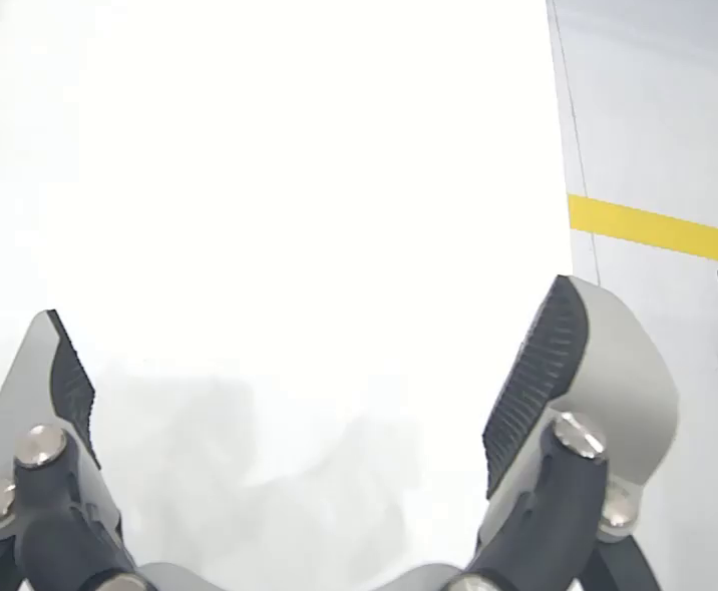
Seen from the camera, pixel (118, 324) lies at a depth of 7.8in.
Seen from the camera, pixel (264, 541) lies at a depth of 7.1in.
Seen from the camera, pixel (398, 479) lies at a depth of 7.8in.
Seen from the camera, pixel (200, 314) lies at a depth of 8.1in.
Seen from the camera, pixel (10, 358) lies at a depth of 7.2in.
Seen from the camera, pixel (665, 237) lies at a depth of 47.2in.
